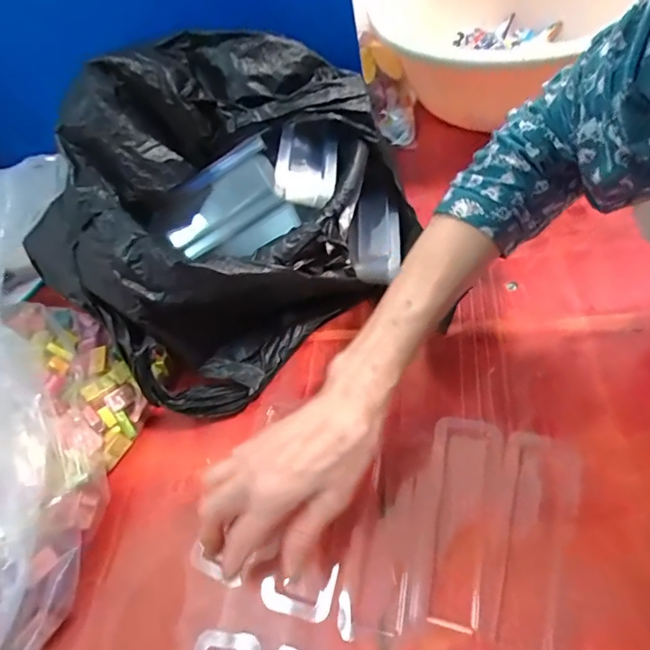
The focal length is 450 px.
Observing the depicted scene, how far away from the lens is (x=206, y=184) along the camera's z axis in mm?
372

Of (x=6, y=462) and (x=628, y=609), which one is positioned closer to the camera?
(x=628, y=609)

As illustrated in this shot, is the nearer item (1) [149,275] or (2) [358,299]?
(1) [149,275]

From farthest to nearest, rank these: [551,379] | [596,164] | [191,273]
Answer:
[551,379]
[191,273]
[596,164]

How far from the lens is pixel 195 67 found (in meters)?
0.374

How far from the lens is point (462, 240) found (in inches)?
11.39

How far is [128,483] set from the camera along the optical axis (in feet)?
1.219

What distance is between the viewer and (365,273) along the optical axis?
1.315 feet

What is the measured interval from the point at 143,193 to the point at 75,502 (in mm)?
236

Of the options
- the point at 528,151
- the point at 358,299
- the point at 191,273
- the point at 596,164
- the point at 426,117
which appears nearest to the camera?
the point at 596,164

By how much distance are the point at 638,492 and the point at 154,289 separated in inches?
13.81

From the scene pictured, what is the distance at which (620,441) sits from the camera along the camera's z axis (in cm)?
31.0

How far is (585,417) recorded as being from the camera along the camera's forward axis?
32.5 cm

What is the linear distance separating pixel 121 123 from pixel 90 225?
75 millimetres

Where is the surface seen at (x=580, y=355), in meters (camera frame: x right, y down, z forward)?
(0.199, 0.023, 0.351)

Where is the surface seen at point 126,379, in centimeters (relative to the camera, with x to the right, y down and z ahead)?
(-17.1, 4.7, 38.9)

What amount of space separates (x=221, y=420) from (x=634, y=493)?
11.96 inches

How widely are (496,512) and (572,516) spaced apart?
0.046 m

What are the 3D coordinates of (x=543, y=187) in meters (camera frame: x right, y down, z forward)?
(0.140, -0.089, 0.290)

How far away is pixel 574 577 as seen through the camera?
0.887ft

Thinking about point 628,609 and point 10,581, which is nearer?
point 628,609

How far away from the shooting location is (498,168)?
29.0 centimetres

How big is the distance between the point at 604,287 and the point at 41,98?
54.8 centimetres
